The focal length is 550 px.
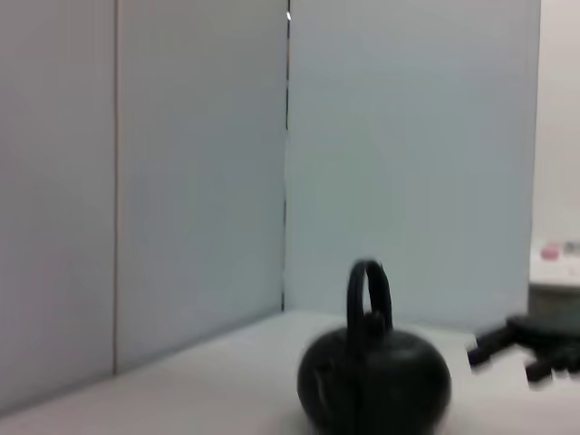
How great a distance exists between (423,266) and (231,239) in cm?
30.9

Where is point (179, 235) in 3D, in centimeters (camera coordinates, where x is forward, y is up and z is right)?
(72.8, -2.0, -13.7)

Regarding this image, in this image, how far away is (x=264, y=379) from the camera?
2.063 ft

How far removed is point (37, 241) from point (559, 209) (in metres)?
2.051

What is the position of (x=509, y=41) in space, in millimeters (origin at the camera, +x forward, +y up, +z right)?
(814, 261, 330)

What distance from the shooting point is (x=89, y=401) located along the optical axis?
561 millimetres

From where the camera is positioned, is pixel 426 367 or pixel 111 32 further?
pixel 111 32

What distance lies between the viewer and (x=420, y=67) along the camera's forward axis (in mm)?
872

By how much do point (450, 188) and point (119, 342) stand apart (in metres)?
0.533

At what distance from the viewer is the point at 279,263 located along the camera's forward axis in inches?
37.96

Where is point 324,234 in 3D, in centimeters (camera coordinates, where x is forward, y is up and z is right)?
(95.1, -2.5, 7.1)

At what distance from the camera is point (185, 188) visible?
0.734 meters

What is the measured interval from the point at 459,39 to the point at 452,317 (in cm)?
42.8

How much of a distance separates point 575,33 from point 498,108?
1.589m

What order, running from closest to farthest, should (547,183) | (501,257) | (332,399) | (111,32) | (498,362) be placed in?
(332,399)
(111,32)
(498,362)
(501,257)
(547,183)

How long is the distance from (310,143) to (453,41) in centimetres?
27.7

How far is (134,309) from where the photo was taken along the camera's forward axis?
0.662 m

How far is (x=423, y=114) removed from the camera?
87.2 cm

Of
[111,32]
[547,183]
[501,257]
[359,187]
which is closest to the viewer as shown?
[111,32]

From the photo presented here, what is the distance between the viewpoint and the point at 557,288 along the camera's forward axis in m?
1.595

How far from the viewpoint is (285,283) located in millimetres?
985

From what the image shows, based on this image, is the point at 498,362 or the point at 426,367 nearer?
the point at 426,367

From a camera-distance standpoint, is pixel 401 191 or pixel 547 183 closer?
pixel 401 191
